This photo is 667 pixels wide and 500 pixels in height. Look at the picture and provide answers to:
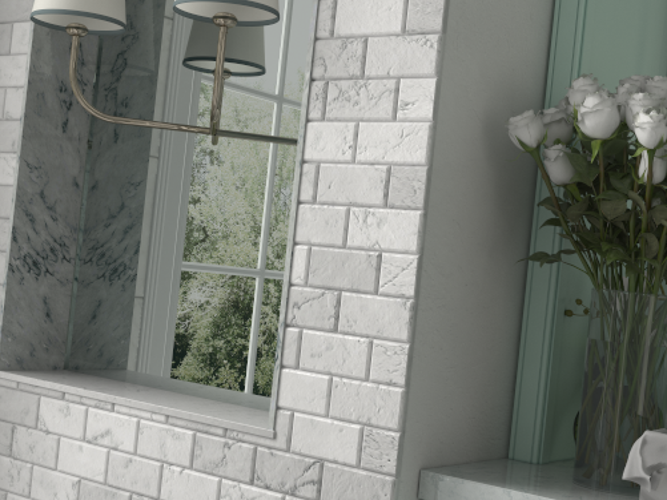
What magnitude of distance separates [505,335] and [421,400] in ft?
0.92

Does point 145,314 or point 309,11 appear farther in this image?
point 145,314

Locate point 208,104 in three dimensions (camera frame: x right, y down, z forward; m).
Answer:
(-0.24, -0.28, 2.28)

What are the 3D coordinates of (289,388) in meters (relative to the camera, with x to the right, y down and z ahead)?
(-0.07, 0.22, 1.90)

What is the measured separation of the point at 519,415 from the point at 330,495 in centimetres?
40

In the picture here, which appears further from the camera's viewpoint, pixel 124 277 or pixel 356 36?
pixel 124 277

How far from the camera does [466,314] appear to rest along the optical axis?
192 centimetres

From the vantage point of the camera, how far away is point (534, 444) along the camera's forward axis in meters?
2.05

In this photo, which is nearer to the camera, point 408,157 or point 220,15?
point 408,157

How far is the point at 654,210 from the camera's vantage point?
1.78m

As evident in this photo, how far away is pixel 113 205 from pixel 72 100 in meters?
0.24

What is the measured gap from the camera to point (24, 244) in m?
2.34

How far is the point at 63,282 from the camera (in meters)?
2.43

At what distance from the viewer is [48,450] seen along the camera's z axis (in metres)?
2.21

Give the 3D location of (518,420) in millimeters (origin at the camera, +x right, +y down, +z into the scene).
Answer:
(315, 294, 2067)

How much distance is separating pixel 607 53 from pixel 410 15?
0.50 meters

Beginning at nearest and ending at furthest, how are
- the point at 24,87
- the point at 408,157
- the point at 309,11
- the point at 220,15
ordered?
the point at 408,157 < the point at 220,15 < the point at 309,11 < the point at 24,87

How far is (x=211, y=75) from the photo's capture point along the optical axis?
2.29 metres

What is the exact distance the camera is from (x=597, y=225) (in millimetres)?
1867

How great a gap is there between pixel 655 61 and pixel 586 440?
852mm

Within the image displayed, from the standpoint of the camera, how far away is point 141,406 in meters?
2.07

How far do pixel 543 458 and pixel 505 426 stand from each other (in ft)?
0.27

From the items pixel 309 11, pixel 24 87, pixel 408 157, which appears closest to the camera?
pixel 408 157
